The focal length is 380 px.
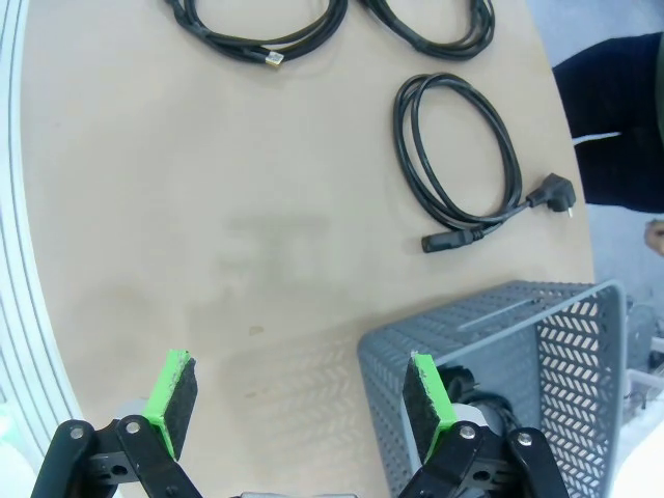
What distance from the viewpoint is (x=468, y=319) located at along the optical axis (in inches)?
11.28

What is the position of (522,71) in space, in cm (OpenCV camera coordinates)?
(22.1, -21.6, 36.5)

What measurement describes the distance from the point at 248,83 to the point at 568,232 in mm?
382

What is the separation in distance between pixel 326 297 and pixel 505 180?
0.729 feet

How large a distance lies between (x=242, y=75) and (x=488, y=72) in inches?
10.16

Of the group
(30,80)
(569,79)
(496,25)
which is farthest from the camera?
(569,79)

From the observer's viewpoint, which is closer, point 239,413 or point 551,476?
point 551,476

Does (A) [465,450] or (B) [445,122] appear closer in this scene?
(A) [465,450]

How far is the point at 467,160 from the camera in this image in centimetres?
35.1

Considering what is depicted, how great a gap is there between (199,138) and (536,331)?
1.287 ft

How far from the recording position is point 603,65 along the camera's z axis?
1.694 feet

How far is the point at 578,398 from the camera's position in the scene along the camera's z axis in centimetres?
32.0

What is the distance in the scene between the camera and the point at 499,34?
0.36 m

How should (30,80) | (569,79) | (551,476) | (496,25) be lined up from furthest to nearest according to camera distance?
(569,79) → (496,25) → (30,80) → (551,476)

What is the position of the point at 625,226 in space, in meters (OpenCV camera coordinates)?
(1.512, -0.156, 1.534)

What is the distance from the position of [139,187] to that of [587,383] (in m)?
0.46

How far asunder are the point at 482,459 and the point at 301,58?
33.4 cm

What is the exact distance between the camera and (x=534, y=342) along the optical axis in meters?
0.38

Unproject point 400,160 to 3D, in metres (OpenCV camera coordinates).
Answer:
(0.062, -0.087, 0.331)

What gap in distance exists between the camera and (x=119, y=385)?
28.8cm

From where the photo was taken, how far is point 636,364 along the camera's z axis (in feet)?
3.71

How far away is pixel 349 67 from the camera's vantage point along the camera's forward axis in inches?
12.67

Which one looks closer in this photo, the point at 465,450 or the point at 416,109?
the point at 465,450
